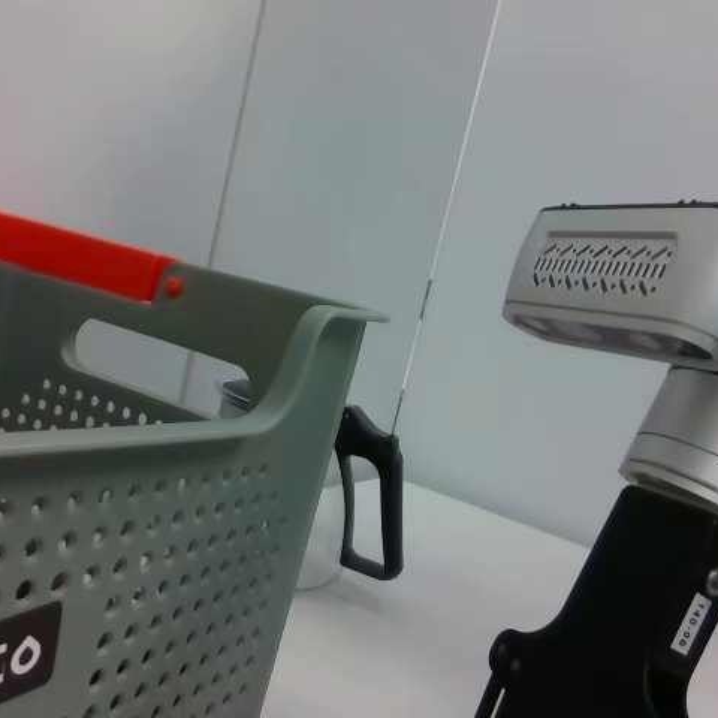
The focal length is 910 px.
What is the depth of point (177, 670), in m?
0.273
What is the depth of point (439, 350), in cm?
94.9
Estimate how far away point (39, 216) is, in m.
0.500
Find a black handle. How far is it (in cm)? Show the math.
Location: (361, 440)
Opposite edges: (368, 417), (370, 576)
Apparent size = sqrt((370 - 368)**2 + (576 - 417)**2) = 159 px
True size ~ 10.2 cm
Distance from the camera = focal length * true size / apparent size = 910 * 10.2 / 159 = 58.4 cm
